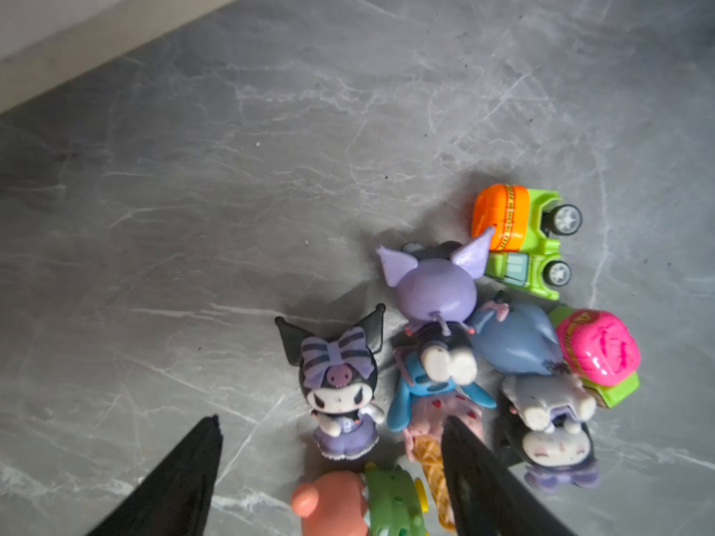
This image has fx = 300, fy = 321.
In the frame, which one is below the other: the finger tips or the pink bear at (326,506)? the pink bear at (326,506)
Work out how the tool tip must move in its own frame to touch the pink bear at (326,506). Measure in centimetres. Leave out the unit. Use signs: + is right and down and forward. -0.1, 7.2, 1.7
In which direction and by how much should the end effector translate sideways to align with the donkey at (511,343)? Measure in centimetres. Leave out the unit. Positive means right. 8.4
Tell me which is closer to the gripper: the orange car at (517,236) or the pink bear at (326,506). pink bear
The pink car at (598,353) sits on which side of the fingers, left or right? right
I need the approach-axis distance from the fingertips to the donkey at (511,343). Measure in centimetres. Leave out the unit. 4.4
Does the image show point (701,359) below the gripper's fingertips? no
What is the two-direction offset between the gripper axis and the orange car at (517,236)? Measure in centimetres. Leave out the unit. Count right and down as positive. 8.7, -3.6
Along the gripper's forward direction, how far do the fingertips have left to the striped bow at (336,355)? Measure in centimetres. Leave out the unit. 4.2
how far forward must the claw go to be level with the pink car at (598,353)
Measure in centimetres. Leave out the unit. 4.1
